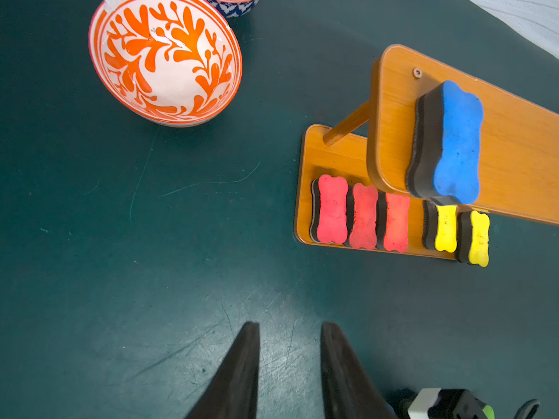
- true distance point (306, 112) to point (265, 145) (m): 0.07
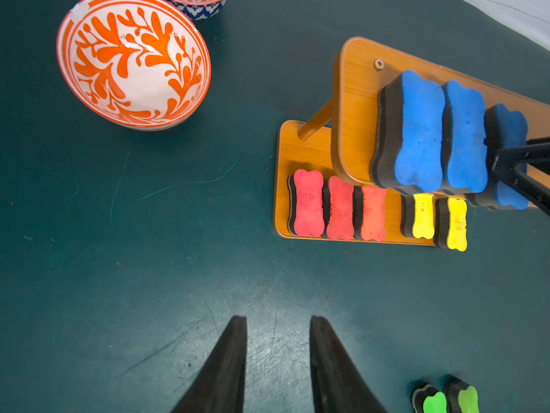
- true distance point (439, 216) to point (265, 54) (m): 0.31
